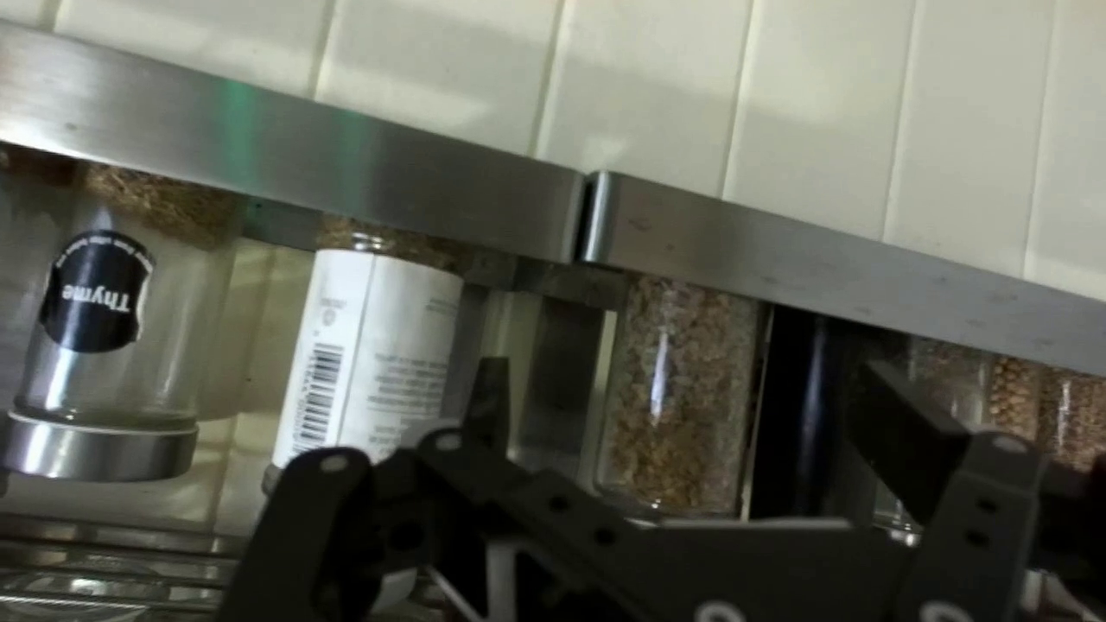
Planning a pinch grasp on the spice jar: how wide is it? 3.9cm
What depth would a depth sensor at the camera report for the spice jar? 17.2cm
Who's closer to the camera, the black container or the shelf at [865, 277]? the shelf
